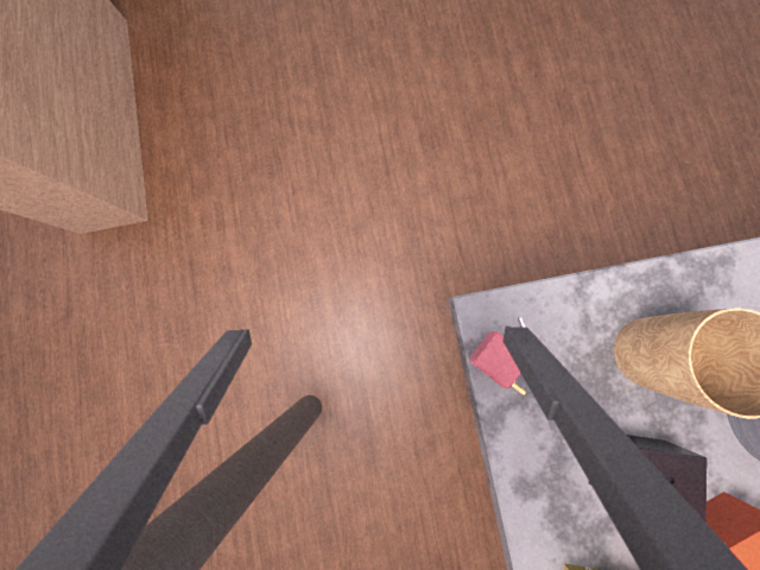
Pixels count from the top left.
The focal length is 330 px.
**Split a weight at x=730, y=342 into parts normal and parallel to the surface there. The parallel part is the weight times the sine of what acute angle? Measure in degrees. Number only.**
87

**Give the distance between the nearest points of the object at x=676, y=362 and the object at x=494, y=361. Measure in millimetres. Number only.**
71

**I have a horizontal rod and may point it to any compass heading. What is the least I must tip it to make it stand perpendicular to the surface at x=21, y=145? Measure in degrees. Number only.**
0

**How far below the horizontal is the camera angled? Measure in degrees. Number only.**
83

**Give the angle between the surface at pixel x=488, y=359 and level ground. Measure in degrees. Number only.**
1

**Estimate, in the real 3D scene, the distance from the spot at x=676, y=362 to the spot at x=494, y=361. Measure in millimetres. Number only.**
116

